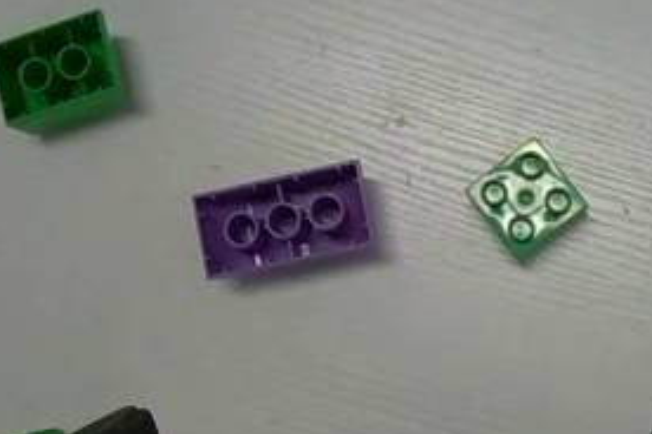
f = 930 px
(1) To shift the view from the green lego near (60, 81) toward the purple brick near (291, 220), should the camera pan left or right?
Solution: Right
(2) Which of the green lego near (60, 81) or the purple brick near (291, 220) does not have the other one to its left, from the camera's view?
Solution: The green lego
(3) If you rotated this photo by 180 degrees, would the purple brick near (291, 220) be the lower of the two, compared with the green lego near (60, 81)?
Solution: No
